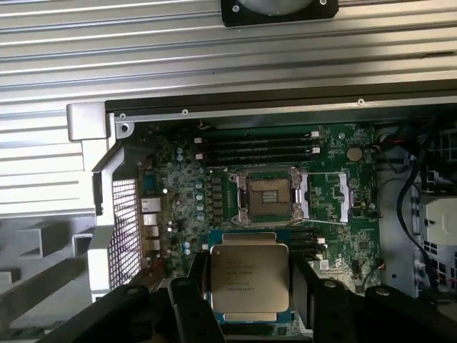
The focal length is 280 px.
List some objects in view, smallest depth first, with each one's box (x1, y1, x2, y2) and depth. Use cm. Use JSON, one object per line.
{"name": "metal CPU socket", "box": [211, 241, 289, 320], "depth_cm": 13.7}
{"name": "black cable", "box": [361, 259, 385, 291], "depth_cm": 36.2}
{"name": "metal CPU socket", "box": [228, 167, 309, 227], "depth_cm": 36.8}
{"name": "green motherboard", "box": [135, 124, 380, 294], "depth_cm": 37.1}
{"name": "black square mount", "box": [221, 0, 339, 27], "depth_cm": 38.4}

